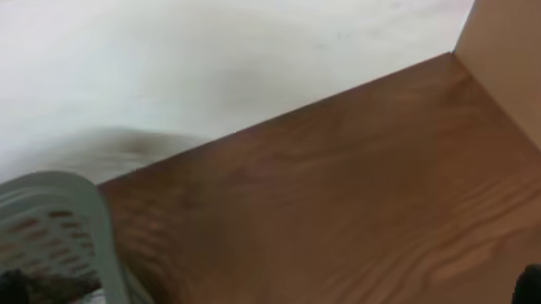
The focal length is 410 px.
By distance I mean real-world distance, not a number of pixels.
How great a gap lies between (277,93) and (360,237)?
0.859 feet

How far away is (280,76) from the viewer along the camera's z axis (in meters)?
0.64

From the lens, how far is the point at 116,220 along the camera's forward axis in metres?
0.65

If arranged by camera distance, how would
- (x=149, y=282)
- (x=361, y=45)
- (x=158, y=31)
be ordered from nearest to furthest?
(x=158, y=31) → (x=149, y=282) → (x=361, y=45)

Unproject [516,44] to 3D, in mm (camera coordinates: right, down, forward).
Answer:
(367, -160, 599)

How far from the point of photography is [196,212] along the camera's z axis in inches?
25.21

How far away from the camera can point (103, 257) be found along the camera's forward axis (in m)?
0.33

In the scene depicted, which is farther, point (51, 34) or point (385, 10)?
point (385, 10)

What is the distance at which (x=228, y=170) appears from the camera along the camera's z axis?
0.67 meters

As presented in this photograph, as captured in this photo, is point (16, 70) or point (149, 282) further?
point (149, 282)

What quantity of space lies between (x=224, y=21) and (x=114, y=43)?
0.441ft

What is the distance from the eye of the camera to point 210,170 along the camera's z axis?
2.220ft

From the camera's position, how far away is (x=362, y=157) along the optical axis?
2.173ft

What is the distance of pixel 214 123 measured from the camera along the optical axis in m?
0.67

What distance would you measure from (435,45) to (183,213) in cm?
52.4

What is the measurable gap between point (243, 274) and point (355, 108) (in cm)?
34.2

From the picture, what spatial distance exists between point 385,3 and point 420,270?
1.261ft

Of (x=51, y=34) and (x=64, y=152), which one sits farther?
(x=64, y=152)

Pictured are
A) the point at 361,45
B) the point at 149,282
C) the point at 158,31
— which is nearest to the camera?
the point at 158,31

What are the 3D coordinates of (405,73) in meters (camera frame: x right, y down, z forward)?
(0.249, -0.145, 0.745)

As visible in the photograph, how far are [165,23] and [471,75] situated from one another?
54.5 cm

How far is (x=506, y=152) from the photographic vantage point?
0.64 metres

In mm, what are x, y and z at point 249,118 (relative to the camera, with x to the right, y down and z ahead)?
(-36, -58, 697)
